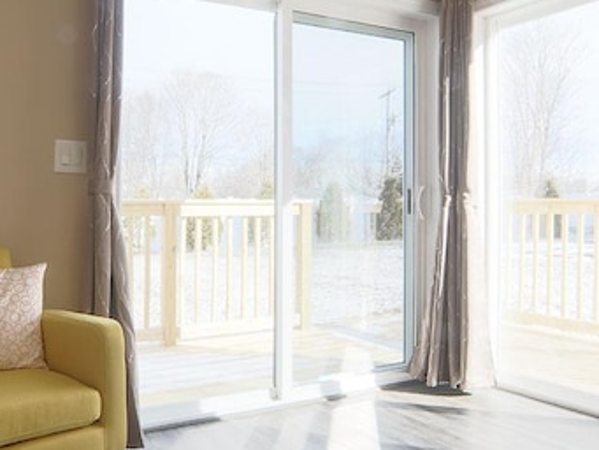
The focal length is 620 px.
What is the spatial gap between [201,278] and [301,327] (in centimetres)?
71

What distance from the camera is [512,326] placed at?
12.3 feet

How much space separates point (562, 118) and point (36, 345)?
286 centimetres

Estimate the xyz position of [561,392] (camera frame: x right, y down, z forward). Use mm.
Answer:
(1329, 859, 3390)

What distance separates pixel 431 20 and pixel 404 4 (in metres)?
0.27

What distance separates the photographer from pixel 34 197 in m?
2.48

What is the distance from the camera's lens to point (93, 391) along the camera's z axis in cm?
186

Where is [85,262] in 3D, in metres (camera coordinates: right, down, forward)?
(-0.91, 0.16, 2.56)

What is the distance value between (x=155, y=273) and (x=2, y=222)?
128cm

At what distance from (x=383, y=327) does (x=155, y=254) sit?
1.40 meters

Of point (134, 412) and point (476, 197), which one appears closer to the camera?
point (134, 412)

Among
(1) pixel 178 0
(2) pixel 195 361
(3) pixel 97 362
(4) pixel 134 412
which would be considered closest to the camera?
(3) pixel 97 362

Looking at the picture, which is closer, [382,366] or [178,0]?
[178,0]

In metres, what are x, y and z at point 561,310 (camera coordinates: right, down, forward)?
(1.51, 0.49, 3.84)

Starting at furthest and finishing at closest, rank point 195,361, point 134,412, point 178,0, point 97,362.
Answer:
point 195,361, point 178,0, point 134,412, point 97,362

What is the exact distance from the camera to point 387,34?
3.71 metres

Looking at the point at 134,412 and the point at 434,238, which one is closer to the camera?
the point at 134,412

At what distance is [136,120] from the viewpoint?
117 inches

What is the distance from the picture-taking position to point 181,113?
10.3 feet

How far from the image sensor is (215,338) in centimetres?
377

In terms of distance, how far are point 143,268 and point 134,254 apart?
12 cm

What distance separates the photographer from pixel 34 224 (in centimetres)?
248

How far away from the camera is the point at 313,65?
3374 mm
